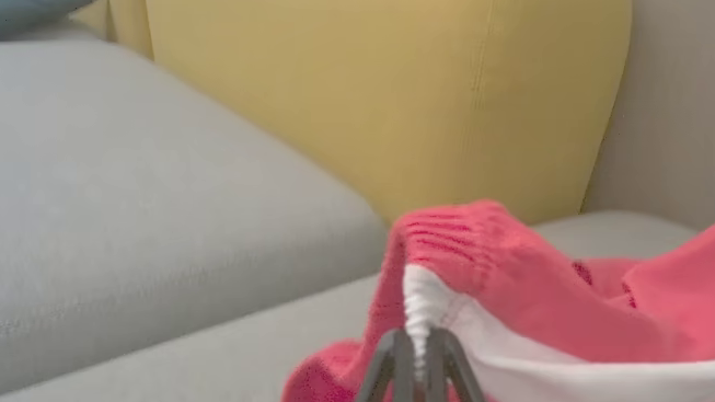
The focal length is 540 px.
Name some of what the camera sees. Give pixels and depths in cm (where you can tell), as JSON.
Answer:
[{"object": "yellow backrest", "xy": [384, 35], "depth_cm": 70.8}, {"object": "garment", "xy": [592, 321]}]

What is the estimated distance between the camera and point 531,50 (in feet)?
2.036

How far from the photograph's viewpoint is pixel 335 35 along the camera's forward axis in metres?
0.797

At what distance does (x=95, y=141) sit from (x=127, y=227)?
23.8 centimetres

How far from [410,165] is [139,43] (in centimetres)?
111.1

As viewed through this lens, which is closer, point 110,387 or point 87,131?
point 110,387

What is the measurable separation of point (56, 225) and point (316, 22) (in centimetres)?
46.0

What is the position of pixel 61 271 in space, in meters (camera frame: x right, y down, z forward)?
(-0.266, 0.065, 0.505)

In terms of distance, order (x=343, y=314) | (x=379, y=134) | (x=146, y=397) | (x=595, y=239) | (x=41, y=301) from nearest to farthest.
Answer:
1. (x=146, y=397)
2. (x=343, y=314)
3. (x=41, y=301)
4. (x=595, y=239)
5. (x=379, y=134)

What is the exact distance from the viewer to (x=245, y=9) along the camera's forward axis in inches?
39.84

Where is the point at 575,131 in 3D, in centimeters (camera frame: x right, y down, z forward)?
(29.4, -9.4, 72.3)

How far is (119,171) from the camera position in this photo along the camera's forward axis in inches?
26.39

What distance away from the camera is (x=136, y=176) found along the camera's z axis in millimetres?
658

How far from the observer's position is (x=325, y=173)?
31.01 inches

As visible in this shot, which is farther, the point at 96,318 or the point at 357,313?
the point at 96,318

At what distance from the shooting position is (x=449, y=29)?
2.045 feet

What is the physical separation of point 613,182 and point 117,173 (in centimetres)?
68.3

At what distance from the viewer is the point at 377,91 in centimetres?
73.7
